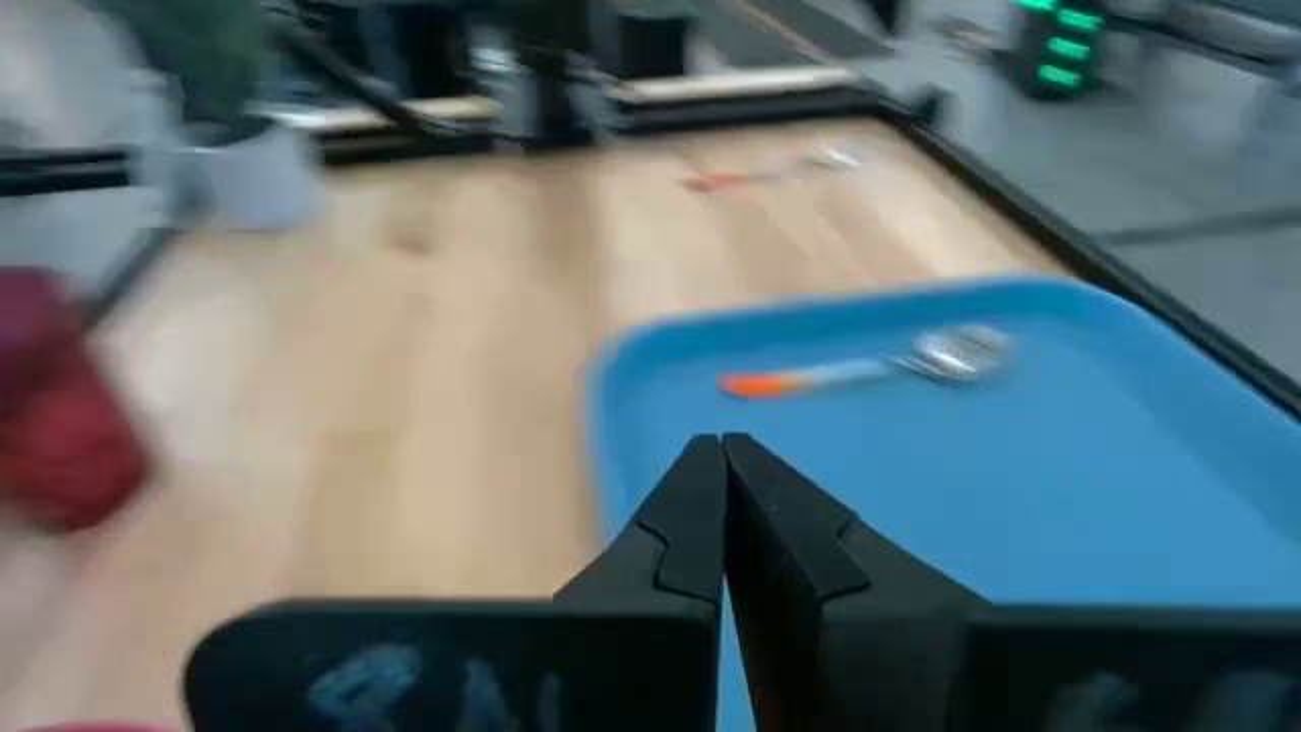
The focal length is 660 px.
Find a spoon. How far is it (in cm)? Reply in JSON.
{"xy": [960, 354], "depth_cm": 40.1}
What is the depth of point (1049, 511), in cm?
32.5
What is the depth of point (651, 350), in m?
0.417
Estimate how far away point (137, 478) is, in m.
0.348
